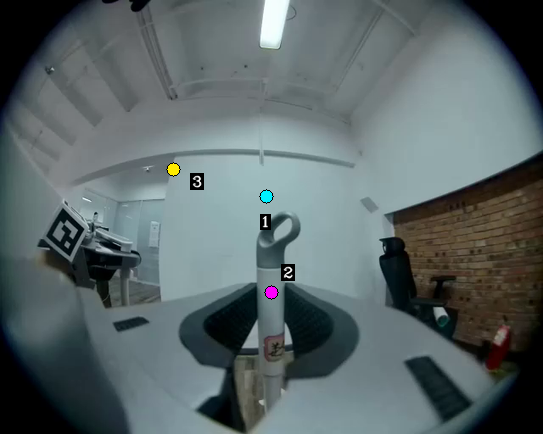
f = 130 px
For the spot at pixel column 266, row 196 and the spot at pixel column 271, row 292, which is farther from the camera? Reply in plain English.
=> The spot at pixel column 266, row 196 is deeper.
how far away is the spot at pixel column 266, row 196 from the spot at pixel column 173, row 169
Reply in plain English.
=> It's about 1.11 metres.
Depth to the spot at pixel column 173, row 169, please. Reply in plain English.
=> Around 1.18 metres.
